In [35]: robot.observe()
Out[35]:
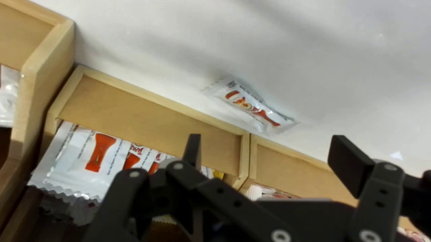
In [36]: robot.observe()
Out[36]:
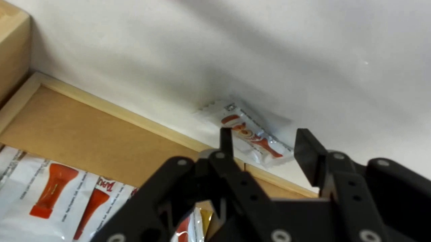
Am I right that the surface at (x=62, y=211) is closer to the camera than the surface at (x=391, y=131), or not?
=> Yes.
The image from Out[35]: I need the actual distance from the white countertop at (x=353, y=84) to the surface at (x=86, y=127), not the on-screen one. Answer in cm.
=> 20.1 cm.
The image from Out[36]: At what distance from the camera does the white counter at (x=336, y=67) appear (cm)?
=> 13.5 cm.
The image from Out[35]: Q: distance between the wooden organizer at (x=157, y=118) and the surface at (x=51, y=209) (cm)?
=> 13.4 cm.
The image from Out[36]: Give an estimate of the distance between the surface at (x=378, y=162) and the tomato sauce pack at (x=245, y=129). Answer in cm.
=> 8.4 cm.
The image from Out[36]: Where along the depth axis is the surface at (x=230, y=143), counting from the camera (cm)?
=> 14.6 cm.
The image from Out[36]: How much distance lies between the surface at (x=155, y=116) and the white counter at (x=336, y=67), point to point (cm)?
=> 12.0 cm.
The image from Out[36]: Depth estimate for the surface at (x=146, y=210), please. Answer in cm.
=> 8.9 cm.
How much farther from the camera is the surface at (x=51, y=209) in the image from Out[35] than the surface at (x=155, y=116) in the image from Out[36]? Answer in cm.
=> 5.2 cm.
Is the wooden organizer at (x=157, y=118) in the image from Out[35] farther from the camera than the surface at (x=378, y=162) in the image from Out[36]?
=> Yes.
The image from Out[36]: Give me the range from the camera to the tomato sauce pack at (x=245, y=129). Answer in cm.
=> 18.0 cm.
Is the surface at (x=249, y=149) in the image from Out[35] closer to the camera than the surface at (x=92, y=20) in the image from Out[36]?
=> No.
